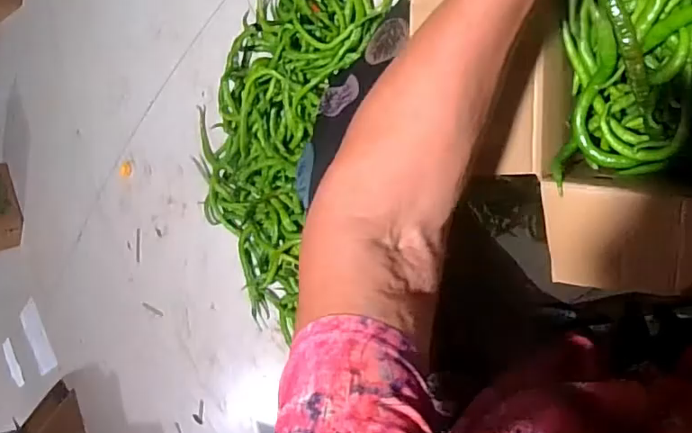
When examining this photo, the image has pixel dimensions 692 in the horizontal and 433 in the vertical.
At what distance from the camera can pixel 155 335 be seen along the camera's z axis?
1.439 meters

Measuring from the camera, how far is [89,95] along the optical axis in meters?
1.474

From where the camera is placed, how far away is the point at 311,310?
291mm

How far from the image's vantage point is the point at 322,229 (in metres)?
0.304

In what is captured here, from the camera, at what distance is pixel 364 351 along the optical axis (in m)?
0.258

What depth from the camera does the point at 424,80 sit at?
287mm
